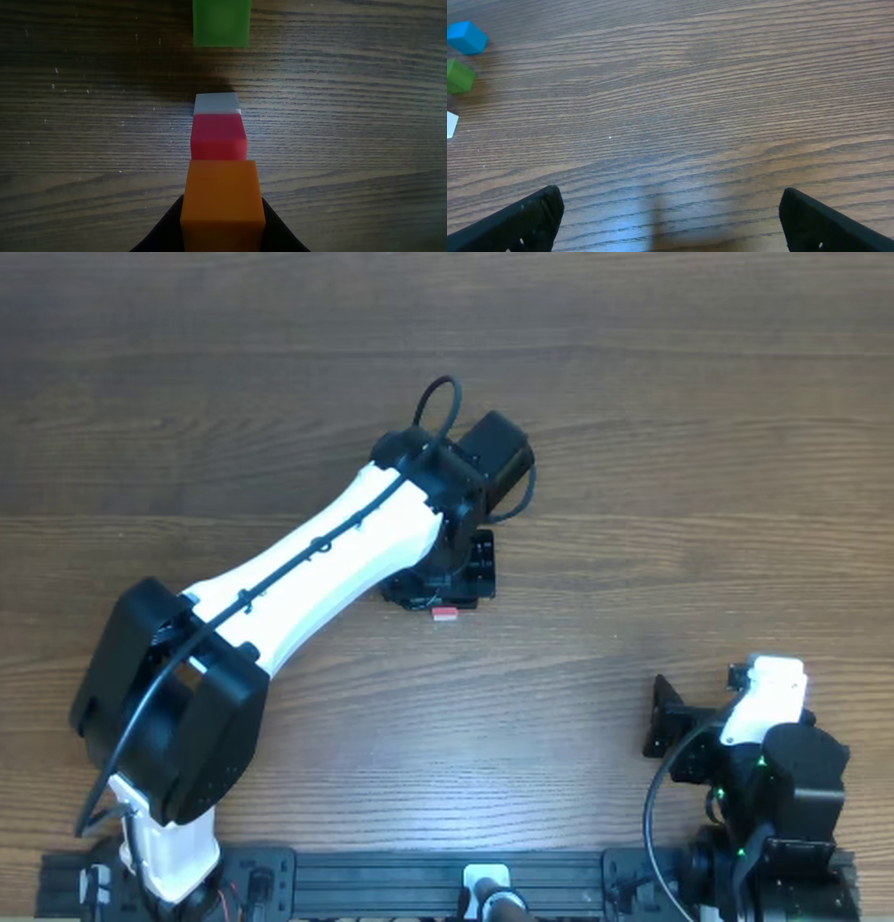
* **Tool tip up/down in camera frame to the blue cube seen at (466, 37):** up
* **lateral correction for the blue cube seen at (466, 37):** left
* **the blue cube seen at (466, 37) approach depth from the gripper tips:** 0.216 metres
